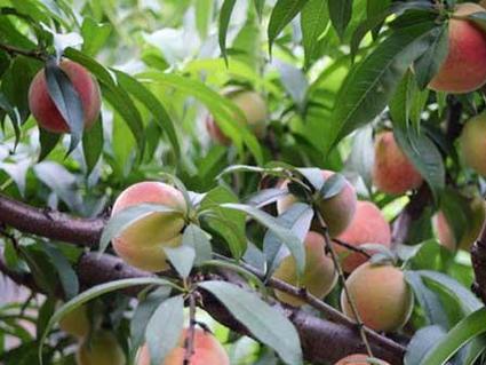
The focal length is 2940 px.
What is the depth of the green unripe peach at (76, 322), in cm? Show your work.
Endpoints: (80, 306), (80, 338)
Real size ≈ 3.1 cm
Apparent size = 338 − 306 = 32 px
Depth = focal length × real size / apparent size = 2940 × 3.1 / 32 = 284.8 cm
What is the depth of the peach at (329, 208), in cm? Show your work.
Endpoints: (279, 183), (353, 215)
Real size ≈ 7.1 cm
Apparent size = √((353 − 279)² + (215 − 183)²) = 81 px
Depth = focal length × real size / apparent size = 2940 × 7.1 / 81 = 257.7 cm
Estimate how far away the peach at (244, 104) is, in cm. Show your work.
Endpoints: (205, 118), (268, 118)
Real size ≈ 6.5 cm
Apparent size = 268 − 205 = 63 px
Depth = focal length × real size / apparent size = 2940 × 6.5 / 63 = 303.3 cm
